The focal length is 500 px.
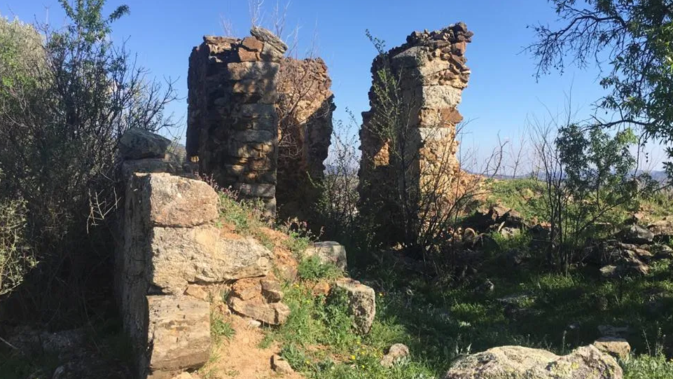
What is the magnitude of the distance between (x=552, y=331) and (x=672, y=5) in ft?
13.7

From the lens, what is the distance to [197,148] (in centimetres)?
1065

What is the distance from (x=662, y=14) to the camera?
19.4 feet

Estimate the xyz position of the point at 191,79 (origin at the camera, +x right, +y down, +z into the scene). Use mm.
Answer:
(-3412, -2591, 11751)

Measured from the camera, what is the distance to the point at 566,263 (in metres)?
7.55

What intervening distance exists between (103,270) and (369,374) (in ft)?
11.1

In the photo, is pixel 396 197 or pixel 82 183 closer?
pixel 82 183

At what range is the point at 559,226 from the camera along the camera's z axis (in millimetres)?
7689

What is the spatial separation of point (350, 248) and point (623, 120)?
4636 millimetres

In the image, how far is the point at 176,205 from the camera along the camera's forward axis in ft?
13.2

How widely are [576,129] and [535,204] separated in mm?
1587

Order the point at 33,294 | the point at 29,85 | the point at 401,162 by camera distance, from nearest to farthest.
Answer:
the point at 33,294 → the point at 29,85 → the point at 401,162

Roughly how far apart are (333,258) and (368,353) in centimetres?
132

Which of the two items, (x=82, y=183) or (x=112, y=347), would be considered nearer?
(x=112, y=347)

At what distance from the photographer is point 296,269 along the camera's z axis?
16.5 feet

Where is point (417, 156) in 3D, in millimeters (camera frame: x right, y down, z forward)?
(1432, -582, 8749)

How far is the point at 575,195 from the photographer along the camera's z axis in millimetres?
7588

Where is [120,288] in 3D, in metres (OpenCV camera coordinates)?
(-2.26, 1.04, 5.25)

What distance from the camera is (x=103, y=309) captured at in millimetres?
5431

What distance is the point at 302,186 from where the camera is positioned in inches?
447

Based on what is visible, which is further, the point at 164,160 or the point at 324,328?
the point at 164,160

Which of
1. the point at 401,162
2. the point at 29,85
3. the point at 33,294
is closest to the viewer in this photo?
the point at 33,294

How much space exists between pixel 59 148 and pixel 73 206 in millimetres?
705
